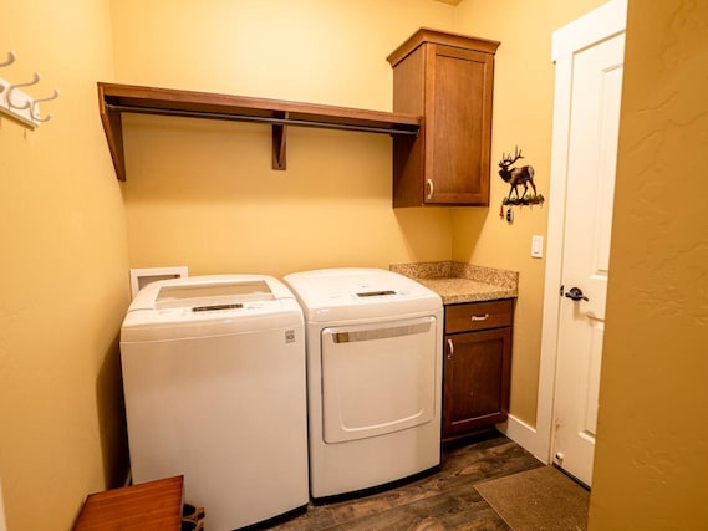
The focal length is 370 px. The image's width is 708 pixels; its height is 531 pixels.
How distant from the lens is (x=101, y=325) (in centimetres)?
148

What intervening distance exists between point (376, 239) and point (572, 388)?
1.38 metres

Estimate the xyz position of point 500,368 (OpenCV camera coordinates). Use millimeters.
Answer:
(872, 614, 2225)

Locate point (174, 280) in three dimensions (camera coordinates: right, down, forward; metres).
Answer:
(-0.93, 0.08, 1.91)

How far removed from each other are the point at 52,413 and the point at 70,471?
0.23 metres

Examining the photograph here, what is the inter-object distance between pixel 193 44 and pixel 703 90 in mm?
2197

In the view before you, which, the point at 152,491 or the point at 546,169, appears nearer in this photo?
the point at 152,491

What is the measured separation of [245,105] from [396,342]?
1.36 metres

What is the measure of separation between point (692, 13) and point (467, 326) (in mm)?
1701

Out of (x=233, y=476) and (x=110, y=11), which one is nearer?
(x=233, y=476)

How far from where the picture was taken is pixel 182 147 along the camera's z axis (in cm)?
201

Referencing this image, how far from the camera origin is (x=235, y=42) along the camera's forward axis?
2.06 metres

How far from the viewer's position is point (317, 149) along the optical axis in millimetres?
2284

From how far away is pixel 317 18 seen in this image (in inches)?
86.9

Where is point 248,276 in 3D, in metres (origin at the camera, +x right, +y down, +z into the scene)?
(-0.57, 0.06, 2.00)

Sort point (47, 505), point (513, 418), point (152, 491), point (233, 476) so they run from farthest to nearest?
point (513, 418), point (233, 476), point (152, 491), point (47, 505)

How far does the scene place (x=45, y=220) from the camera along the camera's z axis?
998 mm

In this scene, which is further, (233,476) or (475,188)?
(475,188)

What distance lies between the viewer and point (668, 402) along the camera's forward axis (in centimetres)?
58

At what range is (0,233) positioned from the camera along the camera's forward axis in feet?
2.55

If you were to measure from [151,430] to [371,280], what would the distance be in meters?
1.20

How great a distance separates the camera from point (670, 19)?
0.55 metres

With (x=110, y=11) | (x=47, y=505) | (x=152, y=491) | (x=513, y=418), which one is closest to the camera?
(x=47, y=505)
